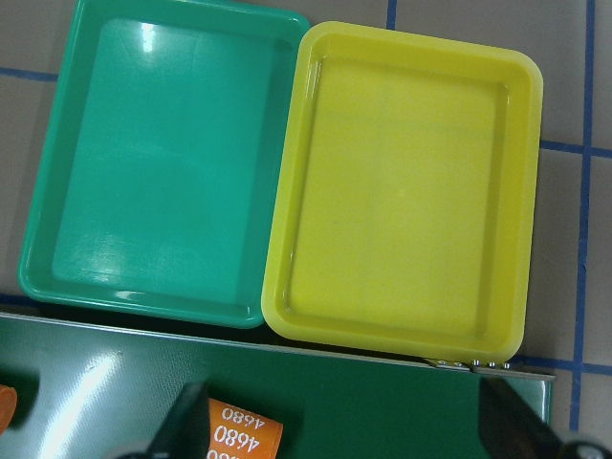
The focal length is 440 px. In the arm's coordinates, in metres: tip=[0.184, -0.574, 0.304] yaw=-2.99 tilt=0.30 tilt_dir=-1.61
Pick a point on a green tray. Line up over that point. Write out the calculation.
Green tray: at (154, 203)
Where the gripper would land: (307, 340)
Offset right in the picture ≈ -0.155 m
Offset up in the picture ≈ 0.143 m
Picture right, in the arm's axes = (cos(yaw), sin(yaw)) = (cos(-2.99), sin(-2.99)) = (-0.989, -0.151)
Picture up, in the arm's axes = (-sin(yaw), cos(yaw)) = (0.151, -0.989)
Move = offset right × picture right + offset up × picture up = -0.155 × (-0.989, -0.151) + 0.143 × (0.151, -0.989) = (0.175, -0.118) m
Goal = tip + move = (0.184, -0.574) + (0.175, -0.118) = (0.359, -0.692) m
Distance to move = √(0.175² + (-0.118)²) = 0.211 m
Lined up already (within 0.02 m)? 0.211 ≥ 0.02, so no
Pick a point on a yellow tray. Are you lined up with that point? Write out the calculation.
Yellow tray: at (400, 243)
Where the gripper would land: (307, 340)
Offset right in the picture ≈ 0.102 m
Offset up in the picture ≈ 0.097 m
Picture right, in the arm's axes = (cos(yaw), sin(yaw)) = (cos(-2.99), sin(-2.99)) = (-0.989, -0.151)
Picture up, in the arm's axes = (-sin(yaw), cos(yaw)) = (0.151, -0.989)
Move = offset right × picture right + offset up × picture up = 0.102 × (-0.989, -0.151) + 0.097 × (0.151, -0.989) = (-0.086, -0.111) m
Goal = tip + move = (0.184, -0.574) + (-0.086, -0.111) = (0.098, -0.685) m
Distance to move = √((-0.086)² + (-0.111)²) = 0.140 m
Lined up (within 0.02 m)? 0.140 ≥ 0.02, so no
